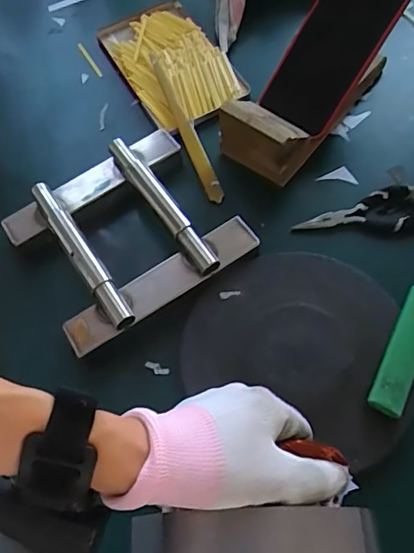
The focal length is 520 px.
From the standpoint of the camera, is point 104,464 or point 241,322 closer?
point 104,464

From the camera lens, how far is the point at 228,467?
0.269m

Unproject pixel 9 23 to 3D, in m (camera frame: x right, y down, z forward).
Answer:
(-0.271, -0.347, 0.702)

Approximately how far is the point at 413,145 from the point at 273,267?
0.695 ft

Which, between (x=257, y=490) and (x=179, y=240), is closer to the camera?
(x=257, y=490)

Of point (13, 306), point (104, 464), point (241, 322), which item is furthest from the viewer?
point (13, 306)

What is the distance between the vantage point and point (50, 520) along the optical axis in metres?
0.275

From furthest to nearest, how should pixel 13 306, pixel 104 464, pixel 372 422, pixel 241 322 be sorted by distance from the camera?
pixel 13 306 → pixel 241 322 → pixel 372 422 → pixel 104 464

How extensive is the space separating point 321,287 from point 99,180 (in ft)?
0.806

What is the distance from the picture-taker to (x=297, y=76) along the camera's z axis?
54.4 centimetres

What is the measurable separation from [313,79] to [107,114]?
9.18 inches

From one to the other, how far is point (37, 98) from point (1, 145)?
0.086m

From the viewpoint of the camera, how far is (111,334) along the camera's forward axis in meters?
0.462

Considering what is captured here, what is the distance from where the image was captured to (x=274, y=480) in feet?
0.907

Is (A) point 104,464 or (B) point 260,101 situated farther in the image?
(B) point 260,101

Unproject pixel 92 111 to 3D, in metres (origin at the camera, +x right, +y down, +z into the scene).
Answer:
(-0.134, -0.193, 0.604)

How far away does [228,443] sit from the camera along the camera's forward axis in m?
0.279

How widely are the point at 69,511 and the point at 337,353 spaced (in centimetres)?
25.8

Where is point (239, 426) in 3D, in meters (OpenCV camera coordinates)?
(0.018, 0.082, 0.289)

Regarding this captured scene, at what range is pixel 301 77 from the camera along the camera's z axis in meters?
0.543

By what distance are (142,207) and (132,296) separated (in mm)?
116

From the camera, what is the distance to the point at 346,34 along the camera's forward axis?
1.720 feet

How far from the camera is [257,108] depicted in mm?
553
